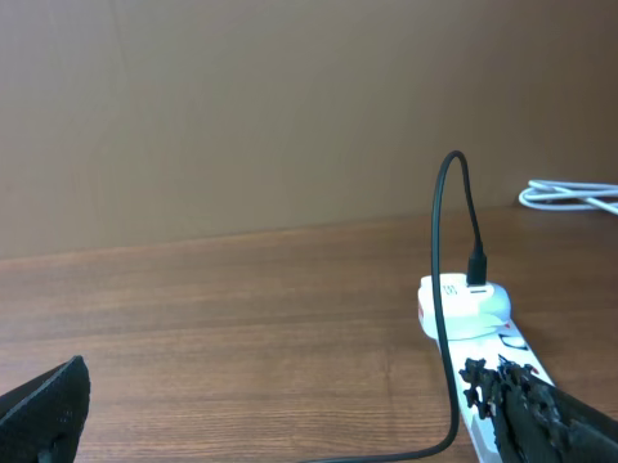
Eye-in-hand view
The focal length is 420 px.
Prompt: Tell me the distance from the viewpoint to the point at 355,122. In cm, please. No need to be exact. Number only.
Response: 58

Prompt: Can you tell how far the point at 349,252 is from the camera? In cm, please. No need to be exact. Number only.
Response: 55

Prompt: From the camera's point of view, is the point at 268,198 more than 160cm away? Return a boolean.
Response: false

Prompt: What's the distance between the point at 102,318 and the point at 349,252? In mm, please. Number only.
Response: 312

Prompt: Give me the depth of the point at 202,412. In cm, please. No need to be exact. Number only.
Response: 33

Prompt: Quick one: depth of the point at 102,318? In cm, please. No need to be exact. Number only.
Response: 47

